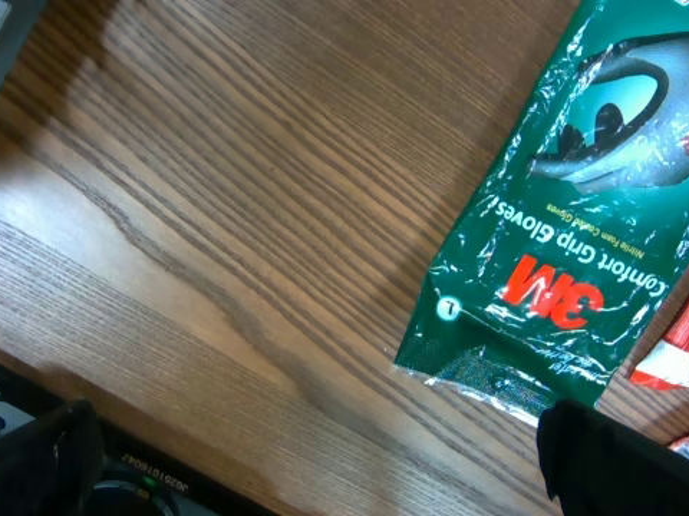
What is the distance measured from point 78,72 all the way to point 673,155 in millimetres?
314

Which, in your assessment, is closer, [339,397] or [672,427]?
[339,397]

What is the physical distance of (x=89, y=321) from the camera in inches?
10.64

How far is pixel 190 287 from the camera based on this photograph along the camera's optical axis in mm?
269

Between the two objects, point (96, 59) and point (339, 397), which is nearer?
point (96, 59)

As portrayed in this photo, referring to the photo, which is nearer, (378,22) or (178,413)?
(378,22)

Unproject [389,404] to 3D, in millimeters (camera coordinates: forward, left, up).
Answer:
(300, -29, -95)

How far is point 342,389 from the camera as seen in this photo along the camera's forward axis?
295mm

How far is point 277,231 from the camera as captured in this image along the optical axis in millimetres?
264

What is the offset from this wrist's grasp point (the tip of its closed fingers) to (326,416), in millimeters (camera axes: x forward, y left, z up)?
(204, 7, -68)

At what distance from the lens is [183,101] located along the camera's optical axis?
0.241 metres

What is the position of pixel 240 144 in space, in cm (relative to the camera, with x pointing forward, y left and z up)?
(24.9, 5.6, 6.1)

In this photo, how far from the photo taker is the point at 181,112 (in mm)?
242

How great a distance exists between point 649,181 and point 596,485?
0.224m

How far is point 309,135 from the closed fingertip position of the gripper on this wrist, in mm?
185

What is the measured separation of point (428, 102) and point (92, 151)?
18.2 cm

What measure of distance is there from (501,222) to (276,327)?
0.468 feet

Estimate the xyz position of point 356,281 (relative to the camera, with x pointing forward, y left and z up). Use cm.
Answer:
(27.5, -0.7, -1.4)

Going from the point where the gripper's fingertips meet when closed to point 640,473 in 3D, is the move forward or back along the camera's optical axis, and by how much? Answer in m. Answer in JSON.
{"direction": "back", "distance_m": 0.024}

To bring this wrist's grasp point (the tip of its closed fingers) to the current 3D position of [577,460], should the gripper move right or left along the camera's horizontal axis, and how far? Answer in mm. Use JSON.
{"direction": "right", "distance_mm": 48}

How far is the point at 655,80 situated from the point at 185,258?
0.865ft

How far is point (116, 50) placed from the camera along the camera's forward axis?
232 millimetres

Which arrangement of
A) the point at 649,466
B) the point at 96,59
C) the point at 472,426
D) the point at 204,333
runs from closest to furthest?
1. the point at 649,466
2. the point at 96,59
3. the point at 204,333
4. the point at 472,426

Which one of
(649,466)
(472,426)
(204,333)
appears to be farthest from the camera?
(472,426)

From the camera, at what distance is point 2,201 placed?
24.7cm

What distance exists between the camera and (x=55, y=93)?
0.770ft

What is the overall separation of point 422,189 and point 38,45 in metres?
0.213
